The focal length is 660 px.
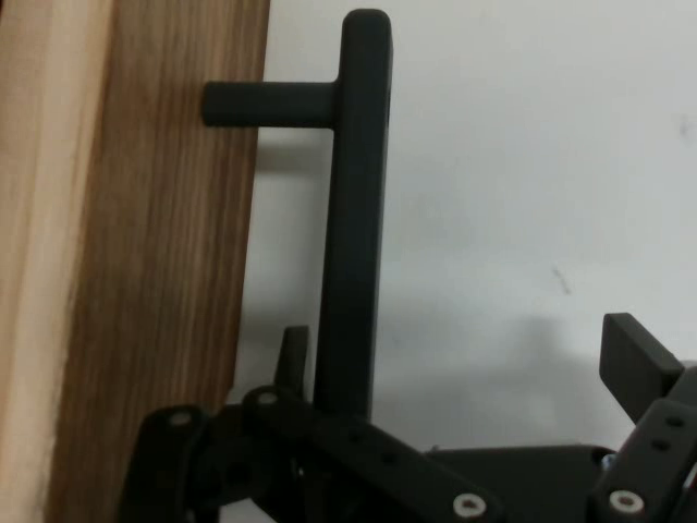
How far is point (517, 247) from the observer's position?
0.714ft

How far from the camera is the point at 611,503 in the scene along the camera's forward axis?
0.09 metres

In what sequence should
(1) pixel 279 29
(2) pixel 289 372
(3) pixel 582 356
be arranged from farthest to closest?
(1) pixel 279 29
(3) pixel 582 356
(2) pixel 289 372

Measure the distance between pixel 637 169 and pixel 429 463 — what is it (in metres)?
0.15

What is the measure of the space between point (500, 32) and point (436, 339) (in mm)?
111

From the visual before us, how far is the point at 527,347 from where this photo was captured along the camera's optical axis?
21.0 centimetres

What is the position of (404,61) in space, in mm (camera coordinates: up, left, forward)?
(72, -20, 239)

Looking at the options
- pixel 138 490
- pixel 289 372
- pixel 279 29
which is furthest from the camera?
pixel 279 29

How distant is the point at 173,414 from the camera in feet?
0.42

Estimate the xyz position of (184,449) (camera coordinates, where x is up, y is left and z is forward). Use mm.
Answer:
(-33, 29, 116)

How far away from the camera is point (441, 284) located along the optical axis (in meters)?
0.22

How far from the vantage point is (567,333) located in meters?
0.21

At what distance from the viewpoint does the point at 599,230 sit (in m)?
0.21

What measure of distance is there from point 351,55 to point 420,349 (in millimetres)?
95

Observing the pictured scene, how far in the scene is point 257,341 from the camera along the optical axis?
0.22 m

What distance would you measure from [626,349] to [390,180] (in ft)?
0.32

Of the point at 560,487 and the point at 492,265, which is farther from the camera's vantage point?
the point at 492,265

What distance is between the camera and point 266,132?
0.24 m

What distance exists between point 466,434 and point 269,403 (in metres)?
0.10

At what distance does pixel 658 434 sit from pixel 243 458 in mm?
74

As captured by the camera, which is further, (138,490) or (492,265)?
(492,265)

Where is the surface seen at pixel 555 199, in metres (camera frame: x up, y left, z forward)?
(0.020, -0.068, 0.219)

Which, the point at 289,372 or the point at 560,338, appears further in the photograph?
the point at 560,338
